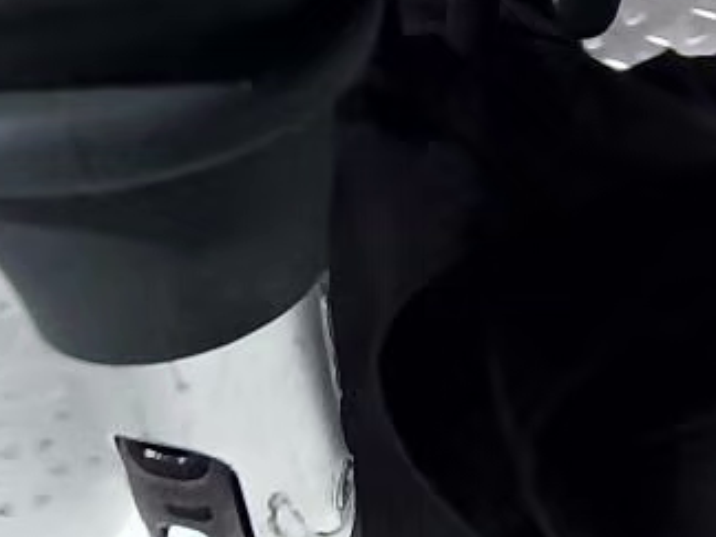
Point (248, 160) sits 0.053 meters from the camera.
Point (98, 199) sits 0.052 meters from the camera.
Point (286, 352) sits 0.059 meters from the camera.
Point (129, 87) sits 0.048 meters from the camera.
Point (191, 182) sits 0.052 meters from the camera.
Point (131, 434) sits 0.061 meters from the camera.
